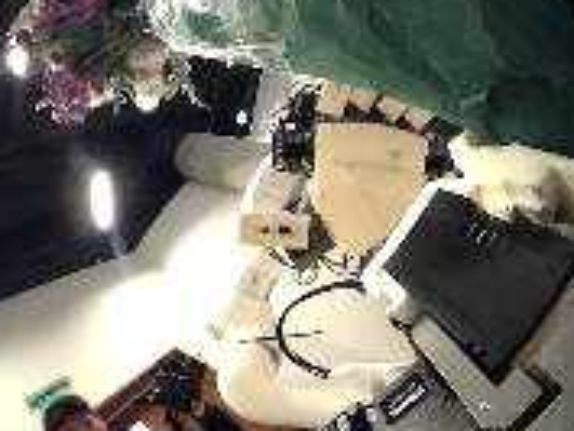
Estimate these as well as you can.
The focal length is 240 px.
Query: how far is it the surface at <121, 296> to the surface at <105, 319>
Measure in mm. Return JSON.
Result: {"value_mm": 314}
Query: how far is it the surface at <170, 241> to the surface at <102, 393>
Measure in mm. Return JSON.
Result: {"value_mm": 1848}
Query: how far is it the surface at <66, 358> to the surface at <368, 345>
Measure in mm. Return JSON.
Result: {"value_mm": 2571}
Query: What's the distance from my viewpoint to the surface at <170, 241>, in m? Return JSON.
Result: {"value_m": 2.737}
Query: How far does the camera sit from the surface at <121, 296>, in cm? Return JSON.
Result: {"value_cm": 200.6}
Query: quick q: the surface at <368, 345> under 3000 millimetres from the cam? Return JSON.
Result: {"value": true}
